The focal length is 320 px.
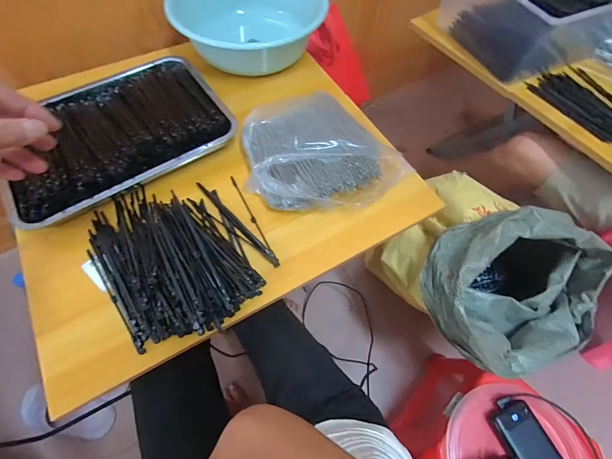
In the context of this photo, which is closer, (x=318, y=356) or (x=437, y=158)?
(x=318, y=356)

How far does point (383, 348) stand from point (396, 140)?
0.867m

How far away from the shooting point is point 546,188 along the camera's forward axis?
2.261 feet

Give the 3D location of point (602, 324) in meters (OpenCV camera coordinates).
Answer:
(0.768, 0.246, 0.819)

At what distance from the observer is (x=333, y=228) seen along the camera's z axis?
0.507 m

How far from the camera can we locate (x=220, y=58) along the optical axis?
25.35 inches

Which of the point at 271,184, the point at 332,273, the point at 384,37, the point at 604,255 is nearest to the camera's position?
the point at 271,184

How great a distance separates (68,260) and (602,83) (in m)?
1.010

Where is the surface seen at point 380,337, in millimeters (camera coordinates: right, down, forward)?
(222, 319, 936)

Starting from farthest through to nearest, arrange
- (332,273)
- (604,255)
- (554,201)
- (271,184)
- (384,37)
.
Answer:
(384,37), (332,273), (554,201), (604,255), (271,184)

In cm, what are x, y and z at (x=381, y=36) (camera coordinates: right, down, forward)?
(25.8, -65.6, 107.1)

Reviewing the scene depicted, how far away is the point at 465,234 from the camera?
0.569 m

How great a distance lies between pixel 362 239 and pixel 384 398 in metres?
0.590

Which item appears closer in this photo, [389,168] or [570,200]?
[389,168]

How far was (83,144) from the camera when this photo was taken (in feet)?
1.564

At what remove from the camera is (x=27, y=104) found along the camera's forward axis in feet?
0.771

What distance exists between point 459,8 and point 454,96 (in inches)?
22.60

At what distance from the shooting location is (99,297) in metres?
0.428

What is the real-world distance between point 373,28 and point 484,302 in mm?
907

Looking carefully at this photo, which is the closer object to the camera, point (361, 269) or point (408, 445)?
point (408, 445)

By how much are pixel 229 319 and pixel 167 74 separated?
457 millimetres

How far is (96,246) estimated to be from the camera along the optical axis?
45.3 cm

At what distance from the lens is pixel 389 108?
1.331 m
